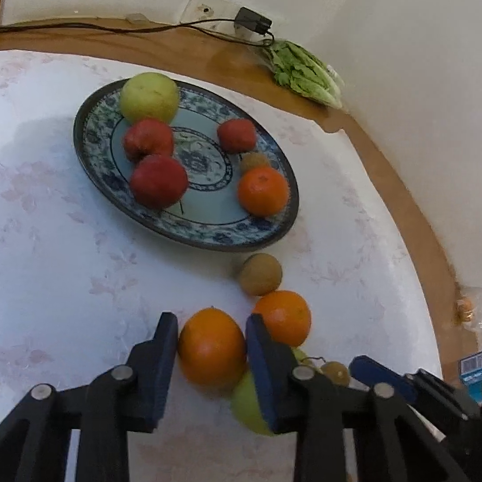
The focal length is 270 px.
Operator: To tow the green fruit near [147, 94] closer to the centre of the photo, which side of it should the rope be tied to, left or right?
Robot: right
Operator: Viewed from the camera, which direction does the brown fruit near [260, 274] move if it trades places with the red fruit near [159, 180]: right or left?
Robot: left
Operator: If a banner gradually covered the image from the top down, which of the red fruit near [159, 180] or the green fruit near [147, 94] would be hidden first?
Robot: the green fruit
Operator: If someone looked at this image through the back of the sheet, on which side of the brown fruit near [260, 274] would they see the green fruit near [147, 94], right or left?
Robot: right
